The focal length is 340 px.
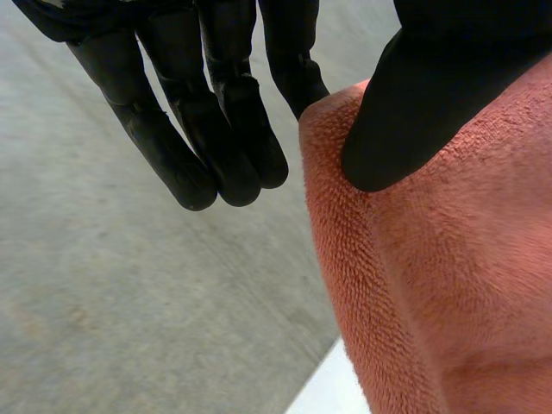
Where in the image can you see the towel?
[448,277]

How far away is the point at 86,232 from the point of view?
583mm

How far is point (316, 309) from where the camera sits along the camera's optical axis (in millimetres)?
737

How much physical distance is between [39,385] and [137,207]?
1.036 feet

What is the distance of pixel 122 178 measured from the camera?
0.62m

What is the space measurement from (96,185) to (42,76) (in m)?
0.21

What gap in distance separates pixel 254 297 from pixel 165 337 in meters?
0.18

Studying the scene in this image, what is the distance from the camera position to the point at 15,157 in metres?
0.56

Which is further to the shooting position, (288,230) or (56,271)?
(288,230)

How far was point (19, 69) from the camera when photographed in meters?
0.58

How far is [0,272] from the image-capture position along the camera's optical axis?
525mm

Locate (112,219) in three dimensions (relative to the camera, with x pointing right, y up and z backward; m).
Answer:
(-0.294, -0.017, -0.604)

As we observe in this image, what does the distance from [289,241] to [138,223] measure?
309mm

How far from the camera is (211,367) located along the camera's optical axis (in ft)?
2.07

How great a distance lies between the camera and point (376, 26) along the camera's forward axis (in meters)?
0.97

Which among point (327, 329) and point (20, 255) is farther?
point (327, 329)

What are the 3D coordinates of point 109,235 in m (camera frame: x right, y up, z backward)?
(-0.297, -0.045, -0.597)

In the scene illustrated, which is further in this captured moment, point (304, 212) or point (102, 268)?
point (304, 212)
